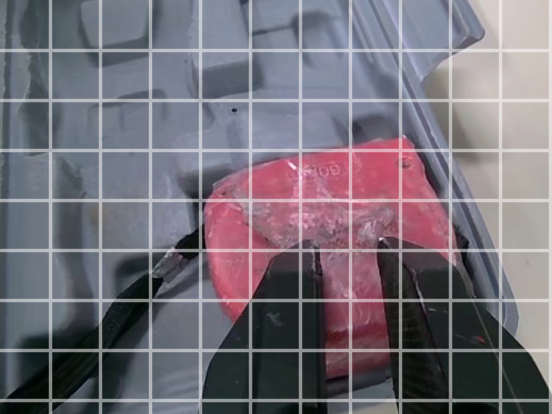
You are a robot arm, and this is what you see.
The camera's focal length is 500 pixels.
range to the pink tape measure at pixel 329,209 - 11.5 centimeters
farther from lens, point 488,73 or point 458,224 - point 488,73
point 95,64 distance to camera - 16.8 centimeters
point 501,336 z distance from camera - 6.4 centimeters
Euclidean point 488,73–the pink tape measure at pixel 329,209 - 9.0 centimeters
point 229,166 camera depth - 13.7 centimeters
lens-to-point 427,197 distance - 11.8 centimeters
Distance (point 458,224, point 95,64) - 12.7 centimeters
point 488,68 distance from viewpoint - 16.5 centimeters
